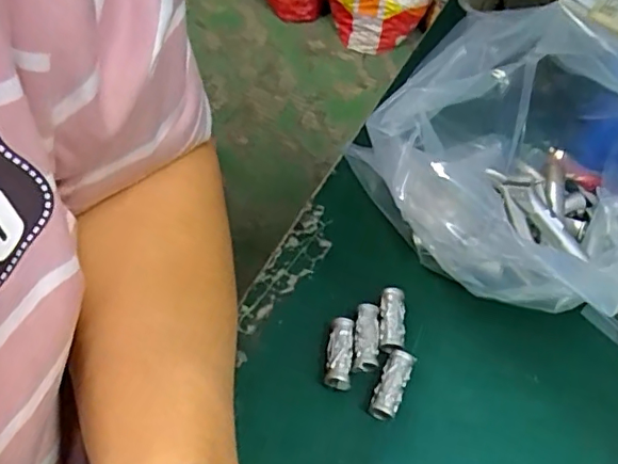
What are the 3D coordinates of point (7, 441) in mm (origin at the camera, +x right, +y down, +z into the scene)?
(-96, 67, 201)

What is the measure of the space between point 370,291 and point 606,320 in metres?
0.124

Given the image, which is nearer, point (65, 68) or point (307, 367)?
point (65, 68)

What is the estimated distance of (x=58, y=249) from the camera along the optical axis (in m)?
0.204

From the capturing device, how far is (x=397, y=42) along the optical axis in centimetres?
178.7

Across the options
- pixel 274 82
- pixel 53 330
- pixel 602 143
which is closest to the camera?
pixel 53 330

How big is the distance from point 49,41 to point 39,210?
0.053 metres

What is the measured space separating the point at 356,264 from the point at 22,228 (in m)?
0.176

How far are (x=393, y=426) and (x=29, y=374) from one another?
0.154 metres

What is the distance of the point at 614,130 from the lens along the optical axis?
31.0 cm

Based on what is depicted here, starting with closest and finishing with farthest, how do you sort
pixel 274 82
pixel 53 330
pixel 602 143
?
pixel 53 330
pixel 602 143
pixel 274 82

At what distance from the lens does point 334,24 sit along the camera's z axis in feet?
6.370

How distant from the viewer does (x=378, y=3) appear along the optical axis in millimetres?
1870

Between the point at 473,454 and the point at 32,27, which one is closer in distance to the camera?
the point at 32,27

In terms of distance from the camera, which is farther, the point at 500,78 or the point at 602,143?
the point at 602,143

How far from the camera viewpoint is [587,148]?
33.8 cm

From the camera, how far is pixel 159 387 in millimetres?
221

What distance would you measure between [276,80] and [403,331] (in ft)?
4.753

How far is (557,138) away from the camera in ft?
1.132

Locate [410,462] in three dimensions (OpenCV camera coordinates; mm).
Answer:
(46, 103, 266)

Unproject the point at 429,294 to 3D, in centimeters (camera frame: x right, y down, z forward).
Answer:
(6.3, 3.3, 30.5)

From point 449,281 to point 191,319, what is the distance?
140mm

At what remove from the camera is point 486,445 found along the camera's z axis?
270mm
